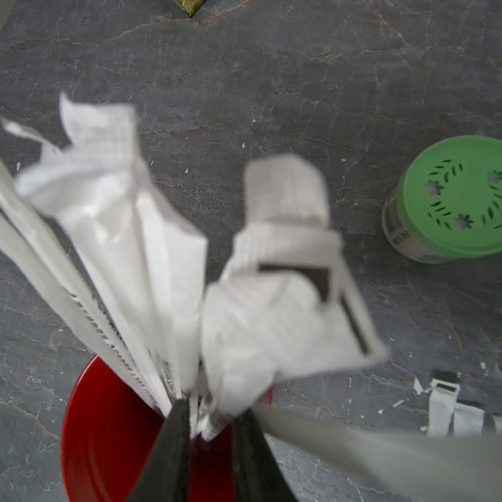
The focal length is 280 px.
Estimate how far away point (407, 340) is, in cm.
20.1
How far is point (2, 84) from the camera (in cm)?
36.5
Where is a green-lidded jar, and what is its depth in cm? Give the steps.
Location: (464, 206)
Edges: (452, 137), (471, 257)
Size in pixels = √((471 - 452)² + (257 - 137)²) = 121 px
Real size ≈ 6.9 cm
Distance = focal length × real size / size in pixels = 280 × 6.9 / 121 = 16.0 cm
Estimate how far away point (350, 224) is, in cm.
22.4
